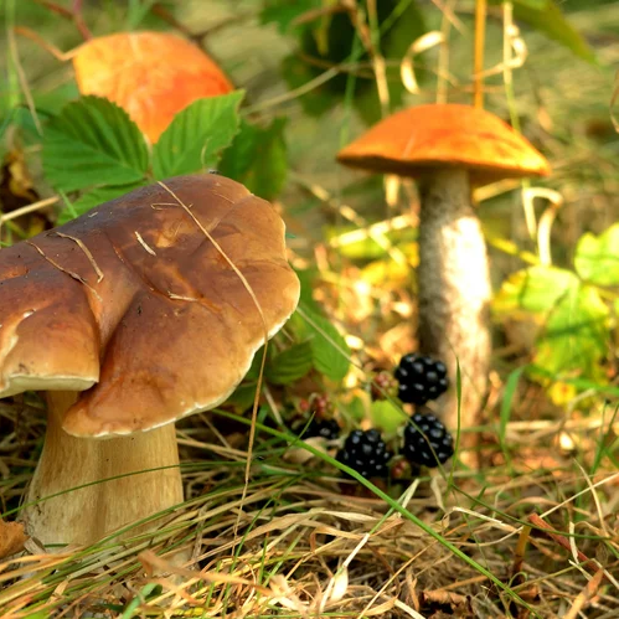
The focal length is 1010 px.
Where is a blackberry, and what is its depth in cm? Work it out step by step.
Location: (421, 378)
Opposite edges: (395, 371), (447, 386)
Apparent span = √((447 − 395)² + (386 − 371)²) = 54 px
Real span ≈ 2.0 cm
Distance from the camera = focal length × real span ÷ apparent span = 1010 × 2.0 ÷ 54 = 37.4 cm
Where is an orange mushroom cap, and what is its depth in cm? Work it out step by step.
Location: (447, 145)
Opposite edges: (347, 145), (546, 160)
Apparent span = √((546 − 347)² + (160 − 145)²) = 200 px
Real span ≈ 7.8 cm
Distance from the camera = focal length × real span ÷ apparent span = 1010 × 7.8 ÷ 200 = 39.4 cm
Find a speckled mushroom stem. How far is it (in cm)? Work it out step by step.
Location: (453, 290)
Opposite edges: (443, 171), (465, 427)
Apparent span = √((465 − 443)² + (427 − 171)²) = 257 px
Real span ≈ 10.9 cm
Distance from the camera = focal length × real span ÷ apparent span = 1010 × 10.9 ÷ 257 = 42.8 cm
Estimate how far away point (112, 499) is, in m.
0.316
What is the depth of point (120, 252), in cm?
30.0
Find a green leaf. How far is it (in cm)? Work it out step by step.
Location: (93, 146)
Opposite edges: (44, 145), (148, 149)
Apparent span = √((148 − 44)² + (149 − 145)²) = 104 px
Real span ≈ 3.9 cm
Distance from the camera = focal length × real span ÷ apparent span = 1010 × 3.9 ÷ 104 = 37.9 cm
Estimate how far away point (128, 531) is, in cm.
31.6
